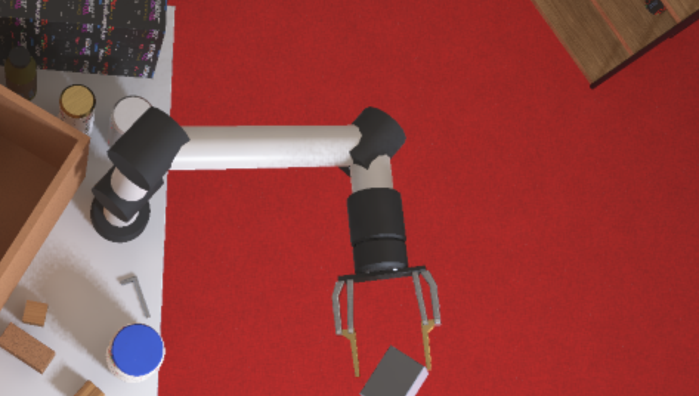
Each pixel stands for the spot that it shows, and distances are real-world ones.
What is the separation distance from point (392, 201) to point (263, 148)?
178 mm

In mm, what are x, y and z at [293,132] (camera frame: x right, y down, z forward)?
(-70, -82, 1382)

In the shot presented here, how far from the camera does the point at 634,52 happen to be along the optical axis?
265.3cm

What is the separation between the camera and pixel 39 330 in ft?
5.333

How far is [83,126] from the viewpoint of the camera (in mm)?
1627

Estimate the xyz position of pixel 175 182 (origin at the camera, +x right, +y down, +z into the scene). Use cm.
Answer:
(-39.9, -3.5, 251.9)

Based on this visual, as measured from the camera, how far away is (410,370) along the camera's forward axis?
1.333 meters

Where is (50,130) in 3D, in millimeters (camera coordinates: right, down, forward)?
(-414, -93, 1510)

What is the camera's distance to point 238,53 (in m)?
2.631

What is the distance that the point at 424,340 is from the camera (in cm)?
136.4

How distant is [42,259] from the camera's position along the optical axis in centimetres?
165.0

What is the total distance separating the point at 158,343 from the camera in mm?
1567

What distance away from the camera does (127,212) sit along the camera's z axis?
1493 millimetres

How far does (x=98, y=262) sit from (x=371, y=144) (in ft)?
1.670
